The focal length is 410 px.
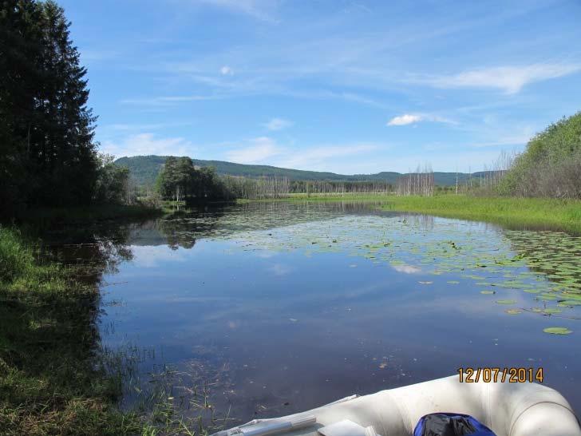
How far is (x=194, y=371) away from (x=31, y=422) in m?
1.66

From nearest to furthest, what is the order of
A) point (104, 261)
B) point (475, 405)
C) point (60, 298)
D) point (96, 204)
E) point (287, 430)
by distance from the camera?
point (287, 430)
point (475, 405)
point (60, 298)
point (104, 261)
point (96, 204)

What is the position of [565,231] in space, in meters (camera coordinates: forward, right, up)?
(15.73, 10.51, -0.53)

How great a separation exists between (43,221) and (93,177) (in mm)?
7798

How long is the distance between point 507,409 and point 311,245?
11.3m

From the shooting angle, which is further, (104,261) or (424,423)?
(104,261)

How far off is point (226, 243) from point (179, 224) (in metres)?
11.4

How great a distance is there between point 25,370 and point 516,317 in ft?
20.4

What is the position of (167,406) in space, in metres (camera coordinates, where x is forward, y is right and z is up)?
(3.58, -1.06, -1.64)

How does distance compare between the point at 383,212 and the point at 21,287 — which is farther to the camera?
the point at 383,212

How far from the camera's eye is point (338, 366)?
177 inches

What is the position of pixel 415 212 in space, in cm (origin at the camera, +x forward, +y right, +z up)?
(3309, 1004, 42)

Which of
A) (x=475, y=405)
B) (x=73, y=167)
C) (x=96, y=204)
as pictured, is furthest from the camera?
(x=96, y=204)

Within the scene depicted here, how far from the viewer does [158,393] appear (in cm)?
383

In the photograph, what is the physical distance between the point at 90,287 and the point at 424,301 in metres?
6.59

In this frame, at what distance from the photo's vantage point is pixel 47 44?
25062 mm

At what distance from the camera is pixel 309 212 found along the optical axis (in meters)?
38.2

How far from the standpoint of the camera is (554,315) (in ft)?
20.1

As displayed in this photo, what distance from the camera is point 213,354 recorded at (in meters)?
4.90

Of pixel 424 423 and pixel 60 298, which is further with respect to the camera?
pixel 60 298

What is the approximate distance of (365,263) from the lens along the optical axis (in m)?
10.5

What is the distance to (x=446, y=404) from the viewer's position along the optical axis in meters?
2.79

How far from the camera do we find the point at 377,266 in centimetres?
1017
